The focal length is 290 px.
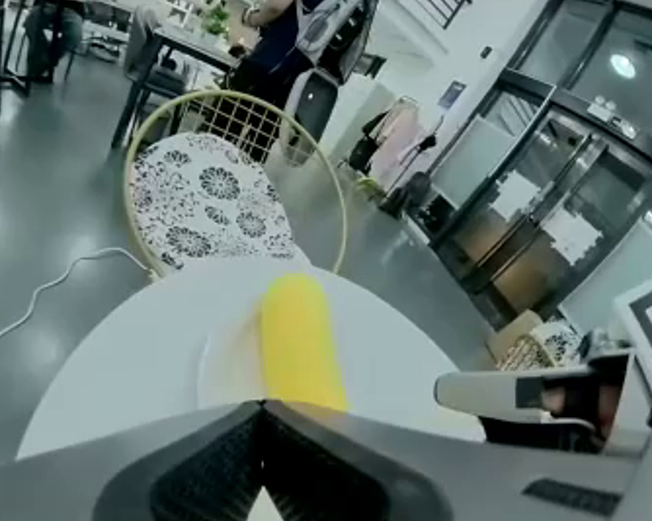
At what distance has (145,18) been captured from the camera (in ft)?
3.941

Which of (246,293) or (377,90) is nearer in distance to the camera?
(246,293)

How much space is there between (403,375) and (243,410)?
28.0cm

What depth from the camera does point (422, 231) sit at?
4.506 metres

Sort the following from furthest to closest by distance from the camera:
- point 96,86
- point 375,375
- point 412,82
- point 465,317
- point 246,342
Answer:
point 412,82 > point 465,317 > point 96,86 > point 375,375 > point 246,342

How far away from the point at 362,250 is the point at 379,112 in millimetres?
3135

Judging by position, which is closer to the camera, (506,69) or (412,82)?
(506,69)

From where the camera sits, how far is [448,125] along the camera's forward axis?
13.629 ft

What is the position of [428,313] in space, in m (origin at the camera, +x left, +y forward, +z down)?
(-0.907, 2.612, 0.457)

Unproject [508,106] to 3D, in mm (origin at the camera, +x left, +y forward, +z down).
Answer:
(-2769, 3925, -2208)

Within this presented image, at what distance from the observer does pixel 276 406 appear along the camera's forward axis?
10.0 centimetres

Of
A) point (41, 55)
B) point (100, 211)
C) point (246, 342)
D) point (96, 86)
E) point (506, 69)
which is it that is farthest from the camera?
point (506, 69)

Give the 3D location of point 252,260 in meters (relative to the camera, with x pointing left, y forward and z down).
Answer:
(0.076, 0.303, 0.000)

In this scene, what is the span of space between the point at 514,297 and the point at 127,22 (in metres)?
6.088

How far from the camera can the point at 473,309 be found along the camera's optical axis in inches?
137.73

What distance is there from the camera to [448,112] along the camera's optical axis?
4.119m

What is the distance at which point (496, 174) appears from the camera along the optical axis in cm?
381.2

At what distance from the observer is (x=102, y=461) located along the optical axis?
0.051 metres

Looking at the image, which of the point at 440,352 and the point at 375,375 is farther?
the point at 440,352

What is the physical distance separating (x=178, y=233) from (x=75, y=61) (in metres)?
3.579

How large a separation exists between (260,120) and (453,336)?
250.8 cm

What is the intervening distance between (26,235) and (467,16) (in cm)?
621.8

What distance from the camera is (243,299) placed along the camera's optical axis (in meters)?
0.252
